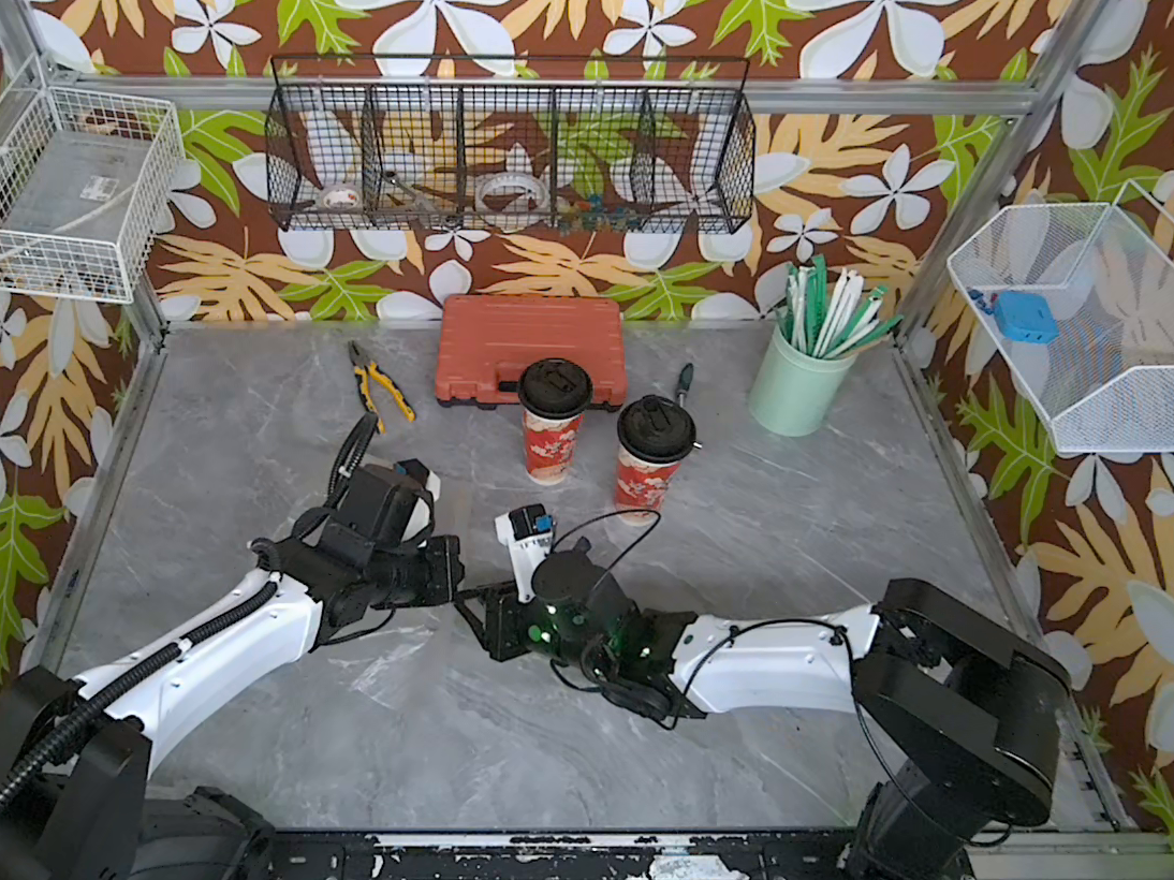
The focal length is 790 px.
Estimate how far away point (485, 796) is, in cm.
80.9
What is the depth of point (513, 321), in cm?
118.6
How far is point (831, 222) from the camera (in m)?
1.127
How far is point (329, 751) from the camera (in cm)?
83.9
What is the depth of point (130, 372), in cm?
123.1
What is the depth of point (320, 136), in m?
0.981
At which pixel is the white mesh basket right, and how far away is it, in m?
(1154, 348), 0.793 m
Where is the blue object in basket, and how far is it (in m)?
(1020, 317), 0.872 m
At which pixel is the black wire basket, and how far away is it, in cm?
(372, 141), 98.2 cm
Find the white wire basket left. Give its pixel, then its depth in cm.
(62, 192), 87.1 cm
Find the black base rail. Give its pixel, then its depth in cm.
(353, 878), 76.2 cm
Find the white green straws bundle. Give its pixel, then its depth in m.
(825, 310), 1.023 m
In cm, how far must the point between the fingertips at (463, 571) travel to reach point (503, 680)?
13.5
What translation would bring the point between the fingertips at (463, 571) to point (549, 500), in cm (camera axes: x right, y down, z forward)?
10.9, -5.7, 17.3
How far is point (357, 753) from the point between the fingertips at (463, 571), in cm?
22.0
